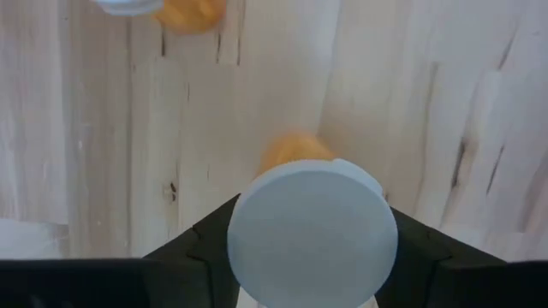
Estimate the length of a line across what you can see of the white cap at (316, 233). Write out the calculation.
Physical span ~ 4.4 cm
Endpoints: (228, 233), (396, 233)
Apparent span = 396 - 228 = 168 px
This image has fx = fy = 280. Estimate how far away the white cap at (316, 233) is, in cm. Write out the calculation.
Distance = focal length * physical span / apparent span = 280 * 4.4 / 168 = 7.3 cm
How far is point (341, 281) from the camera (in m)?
0.074
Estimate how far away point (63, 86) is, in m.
0.138
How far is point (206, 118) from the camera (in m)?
0.142
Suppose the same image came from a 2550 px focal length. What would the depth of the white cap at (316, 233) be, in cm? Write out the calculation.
Distance = focal length * physical span / apparent span = 2550 * 4.4 / 168 = 66.8 cm
